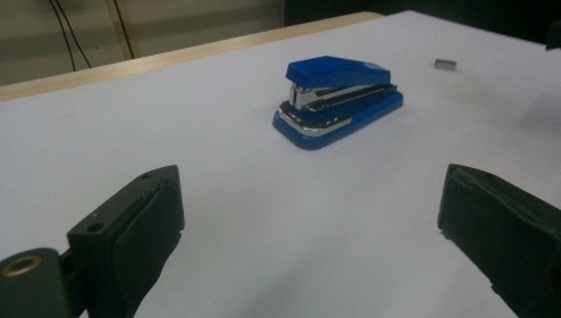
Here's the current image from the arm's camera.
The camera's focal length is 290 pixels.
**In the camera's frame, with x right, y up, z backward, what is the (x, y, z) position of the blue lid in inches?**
[1.4, 2.7, -8.6]

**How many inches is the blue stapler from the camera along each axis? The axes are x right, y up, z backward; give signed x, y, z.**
[2.2, 2.2, -10.0]

